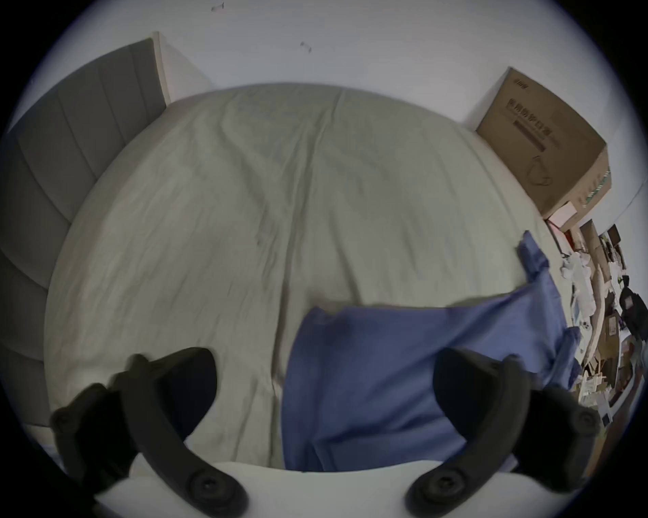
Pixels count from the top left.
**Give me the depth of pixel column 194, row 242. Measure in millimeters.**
around 189 millimeters

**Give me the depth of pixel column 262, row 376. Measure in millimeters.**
around 140 millimeters

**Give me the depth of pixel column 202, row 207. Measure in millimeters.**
around 212 millimeters

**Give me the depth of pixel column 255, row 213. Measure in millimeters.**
around 216 millimeters

